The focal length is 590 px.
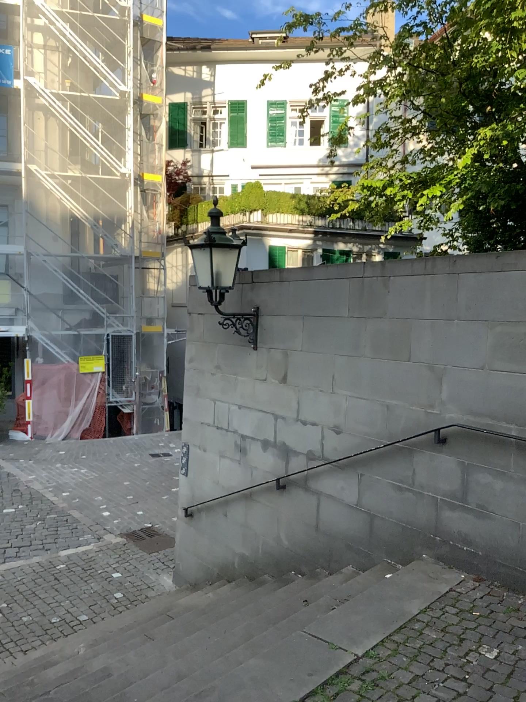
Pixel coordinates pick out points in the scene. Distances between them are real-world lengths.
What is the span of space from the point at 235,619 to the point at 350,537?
1.24 m

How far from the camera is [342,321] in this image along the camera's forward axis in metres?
4.64

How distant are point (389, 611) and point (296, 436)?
189 centimetres

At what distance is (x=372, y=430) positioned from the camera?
4.38 meters

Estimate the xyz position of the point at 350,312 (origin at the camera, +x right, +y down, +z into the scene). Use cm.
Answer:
(69, -24, 458)

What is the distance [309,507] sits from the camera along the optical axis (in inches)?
188

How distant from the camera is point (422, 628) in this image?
3.11 meters

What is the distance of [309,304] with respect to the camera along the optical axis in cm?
490

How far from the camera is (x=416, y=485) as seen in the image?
403cm

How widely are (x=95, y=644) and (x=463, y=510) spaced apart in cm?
283

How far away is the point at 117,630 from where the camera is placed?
4.33m

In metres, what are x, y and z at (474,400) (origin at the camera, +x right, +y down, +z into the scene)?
(1.34, 0.36, 3.71)

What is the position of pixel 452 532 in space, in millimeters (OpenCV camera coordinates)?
(1227, 1216, 3793)

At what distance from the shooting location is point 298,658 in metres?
2.86

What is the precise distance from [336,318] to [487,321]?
1321mm

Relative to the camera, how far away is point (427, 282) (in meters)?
4.02
